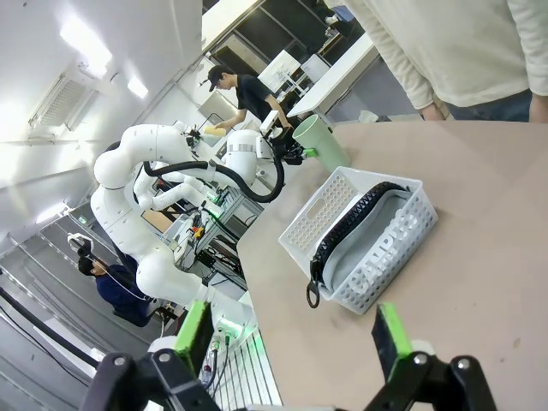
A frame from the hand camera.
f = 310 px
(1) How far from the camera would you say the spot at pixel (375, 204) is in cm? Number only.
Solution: 43.4
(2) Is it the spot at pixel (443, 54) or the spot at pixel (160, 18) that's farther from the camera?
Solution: spot at pixel (160, 18)
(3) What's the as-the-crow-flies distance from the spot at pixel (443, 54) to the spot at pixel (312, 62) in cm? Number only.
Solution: 482.5
